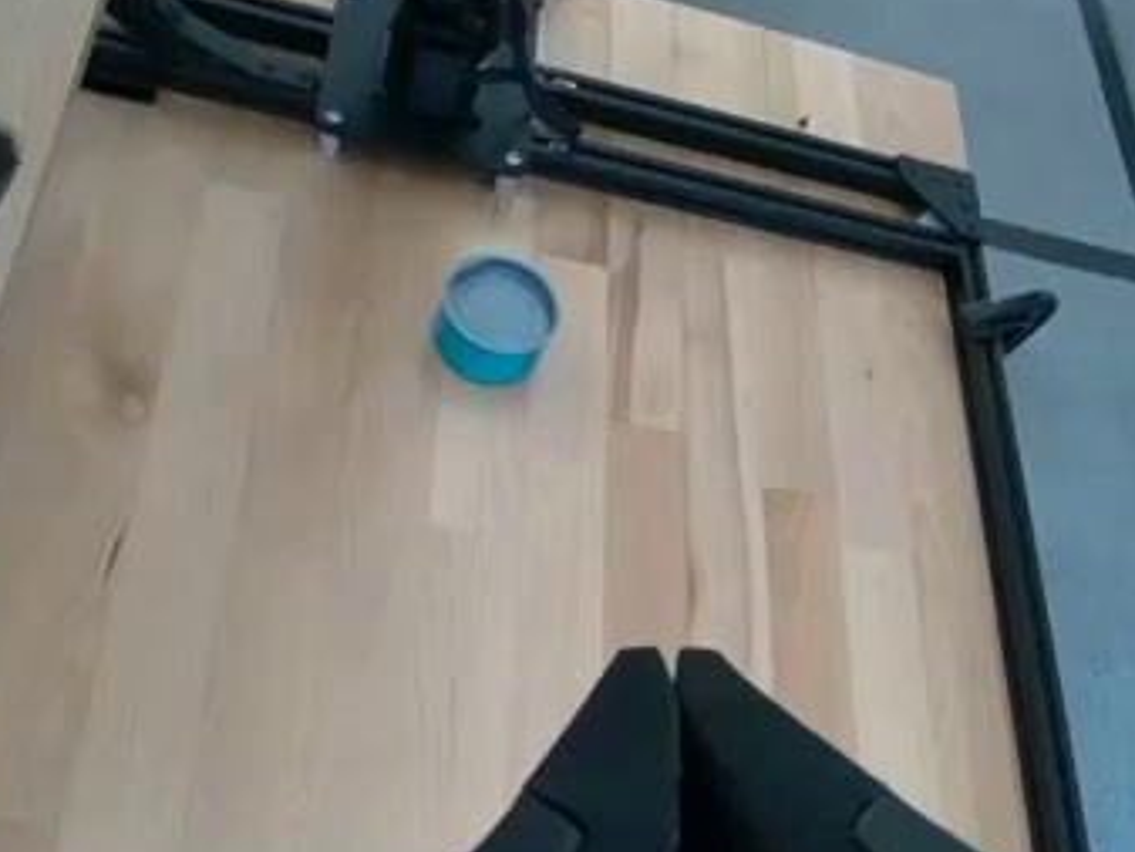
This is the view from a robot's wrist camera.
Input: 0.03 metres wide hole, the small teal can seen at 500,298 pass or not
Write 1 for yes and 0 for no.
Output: 0
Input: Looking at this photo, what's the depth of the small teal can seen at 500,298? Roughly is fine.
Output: 59 centimetres from the camera.
